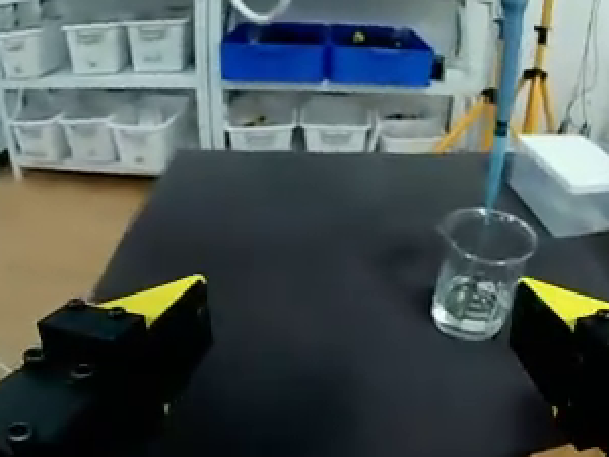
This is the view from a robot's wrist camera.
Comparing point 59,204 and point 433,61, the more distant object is point 59,204.
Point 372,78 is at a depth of 1.56 metres.
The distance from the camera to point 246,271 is 0.37 metres.
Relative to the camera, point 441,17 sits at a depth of 1.93 metres.
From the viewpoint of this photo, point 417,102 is 2.07 metres away.
